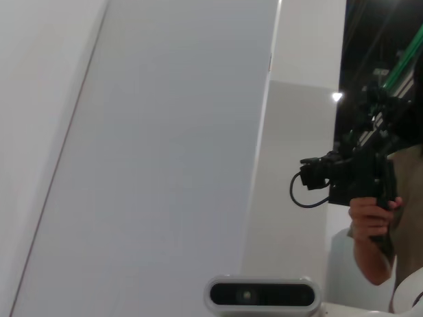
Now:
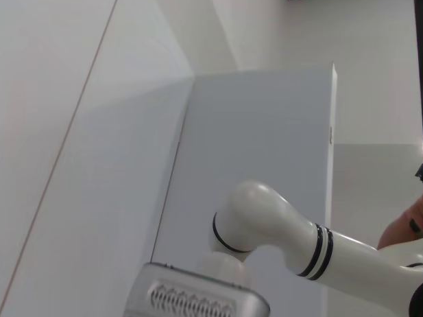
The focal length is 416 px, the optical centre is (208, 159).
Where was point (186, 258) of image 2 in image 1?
[96, 181]
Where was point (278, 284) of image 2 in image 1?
[198, 216]
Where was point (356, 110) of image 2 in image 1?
[280, 46]
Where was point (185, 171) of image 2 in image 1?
[101, 82]
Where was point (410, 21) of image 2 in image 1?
out of view
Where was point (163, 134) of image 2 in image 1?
[77, 31]
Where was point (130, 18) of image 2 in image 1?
out of view
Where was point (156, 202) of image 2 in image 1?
[62, 113]
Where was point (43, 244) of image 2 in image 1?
out of view
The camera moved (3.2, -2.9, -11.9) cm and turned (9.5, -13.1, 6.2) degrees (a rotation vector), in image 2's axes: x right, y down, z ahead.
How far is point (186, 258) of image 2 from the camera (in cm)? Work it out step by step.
In image 1: (96, 181)
Lens distortion: small
With the camera's turn undone = (96, 181) rotated by (-9.5, 13.1, -6.2) degrees = (199, 257)
Shift in x = 199 - 186 = 13 px
Pixels from centre = 199 - 208 = -9 px
Depth = (focal length * move right - pixels from centre * move ahead) / shift = (416 * 3.2 - (-9) * (-11.9)) / 13 = (1331.2 - 107.1) / 13 = 1224.1 / 13 = 94.2 cm
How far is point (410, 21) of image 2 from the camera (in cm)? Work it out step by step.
In image 1: out of view, so can't triangulate
Depth ≈ 221.1 cm
